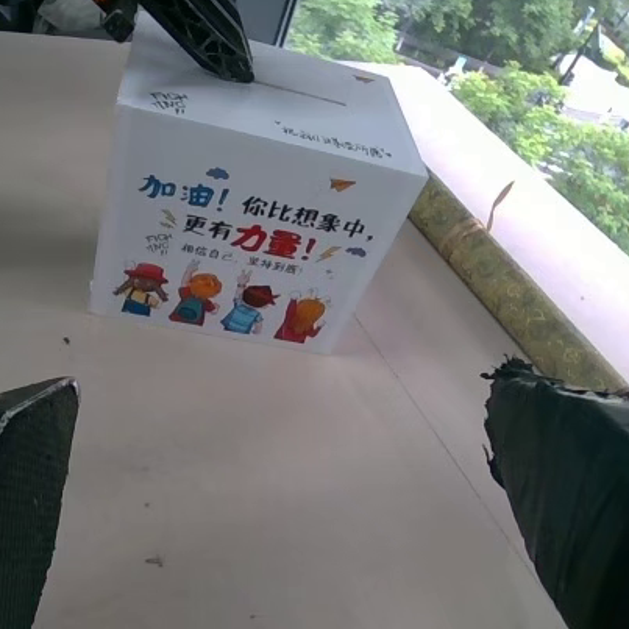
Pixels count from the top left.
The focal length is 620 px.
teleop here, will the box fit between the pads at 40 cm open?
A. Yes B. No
A
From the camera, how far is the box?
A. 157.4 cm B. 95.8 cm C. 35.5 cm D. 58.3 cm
C
